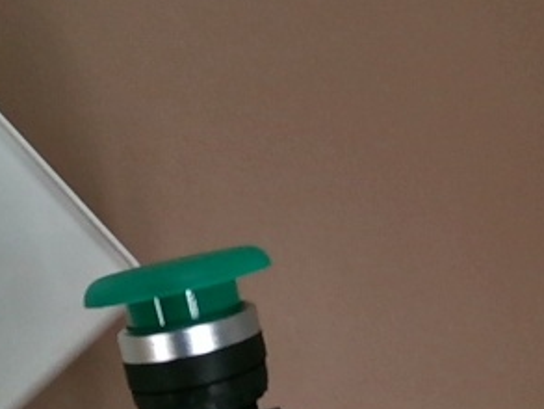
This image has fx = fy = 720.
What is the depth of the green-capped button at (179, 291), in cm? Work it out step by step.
Physical size: about 1.3 cm
Opposite edges: (173, 261), (187, 327)
Apparent size = sqrt((187 - 173)^2 + (327 - 261)^2) = 67 px
Distance = focal length * physical size / apparent size = 720 * 1.3 / 67 = 14.0 cm
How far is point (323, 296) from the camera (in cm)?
34.7
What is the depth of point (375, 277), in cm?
35.3
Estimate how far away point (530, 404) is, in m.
0.370
